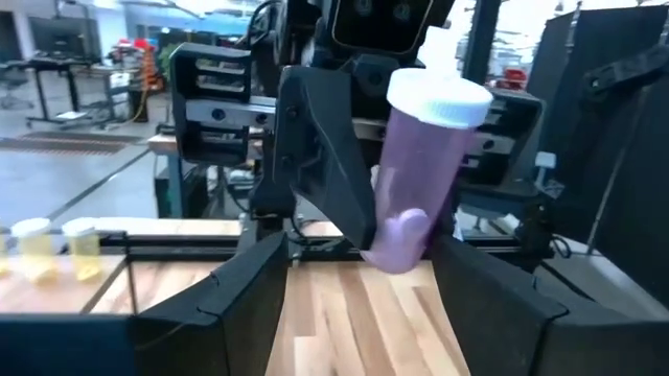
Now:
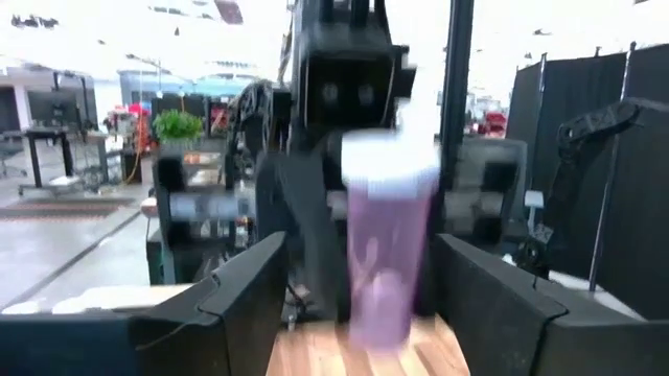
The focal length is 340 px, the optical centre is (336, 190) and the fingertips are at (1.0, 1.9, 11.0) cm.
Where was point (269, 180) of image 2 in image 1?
[294, 91]
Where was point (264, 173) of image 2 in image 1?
[289, 84]
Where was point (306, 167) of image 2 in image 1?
[333, 84]
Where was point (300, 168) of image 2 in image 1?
[326, 84]
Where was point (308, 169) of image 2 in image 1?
[335, 87]
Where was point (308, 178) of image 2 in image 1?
[334, 96]
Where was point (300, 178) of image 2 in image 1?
[325, 94]
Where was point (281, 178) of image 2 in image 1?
[307, 91]
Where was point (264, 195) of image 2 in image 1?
[287, 107]
